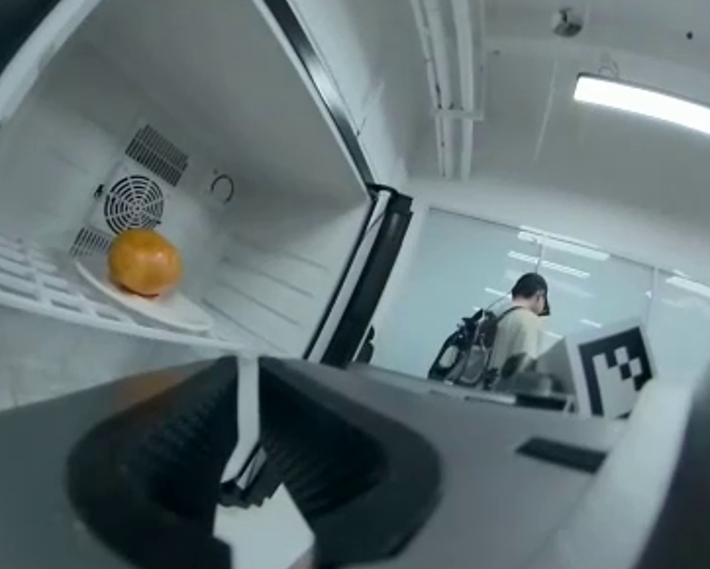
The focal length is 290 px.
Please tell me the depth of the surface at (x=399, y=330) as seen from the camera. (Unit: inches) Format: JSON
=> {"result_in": 121.1}
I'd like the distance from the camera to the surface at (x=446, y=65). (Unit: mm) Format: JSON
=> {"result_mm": 1679}
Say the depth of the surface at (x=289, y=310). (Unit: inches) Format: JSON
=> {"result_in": 15.4}
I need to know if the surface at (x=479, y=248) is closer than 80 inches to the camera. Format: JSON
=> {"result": false}
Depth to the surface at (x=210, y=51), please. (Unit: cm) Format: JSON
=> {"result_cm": 16.8}
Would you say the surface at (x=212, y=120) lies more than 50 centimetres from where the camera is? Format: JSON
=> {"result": false}
